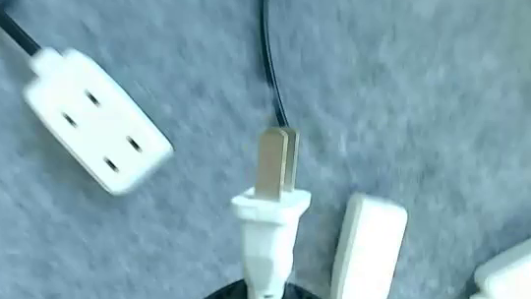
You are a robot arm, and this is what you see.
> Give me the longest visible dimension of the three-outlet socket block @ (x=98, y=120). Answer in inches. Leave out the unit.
2.4
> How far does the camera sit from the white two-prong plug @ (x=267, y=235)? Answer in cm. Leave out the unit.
11.1
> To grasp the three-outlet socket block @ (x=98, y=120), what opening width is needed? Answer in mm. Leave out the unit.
31
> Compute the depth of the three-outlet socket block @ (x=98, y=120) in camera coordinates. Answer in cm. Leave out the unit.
17.2
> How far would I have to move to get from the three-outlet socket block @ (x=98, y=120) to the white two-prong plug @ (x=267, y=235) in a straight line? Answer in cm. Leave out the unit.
10.1
